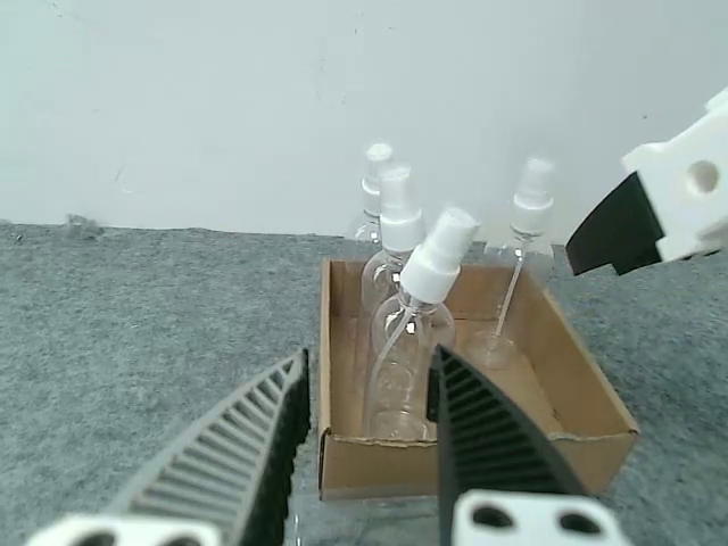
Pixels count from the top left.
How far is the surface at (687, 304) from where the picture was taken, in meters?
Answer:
I'd estimate 0.426 m.
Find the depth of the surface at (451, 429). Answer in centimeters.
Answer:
I'd say 10.5 cm.
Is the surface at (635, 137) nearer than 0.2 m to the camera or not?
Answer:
no
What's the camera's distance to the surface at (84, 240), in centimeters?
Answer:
Its depth is about 48.8 cm.
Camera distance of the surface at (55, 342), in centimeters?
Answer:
Maybe 37.2 cm.
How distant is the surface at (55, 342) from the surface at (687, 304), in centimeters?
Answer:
Around 49.5 cm.
